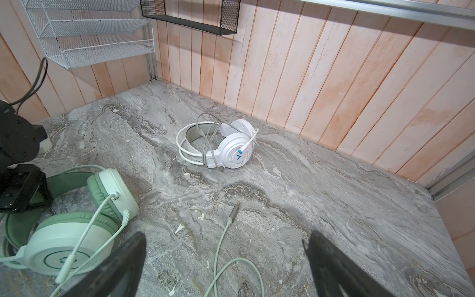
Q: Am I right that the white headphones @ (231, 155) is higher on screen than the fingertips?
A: Yes
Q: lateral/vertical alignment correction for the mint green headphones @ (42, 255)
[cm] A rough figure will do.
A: 23 to the left, 13 down
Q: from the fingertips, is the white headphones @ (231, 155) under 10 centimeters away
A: No
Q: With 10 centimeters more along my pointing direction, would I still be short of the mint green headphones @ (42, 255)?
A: No
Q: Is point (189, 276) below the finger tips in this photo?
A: Yes
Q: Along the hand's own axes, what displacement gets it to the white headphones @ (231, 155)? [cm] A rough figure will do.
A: 2 to the right, 12 down, 30 forward
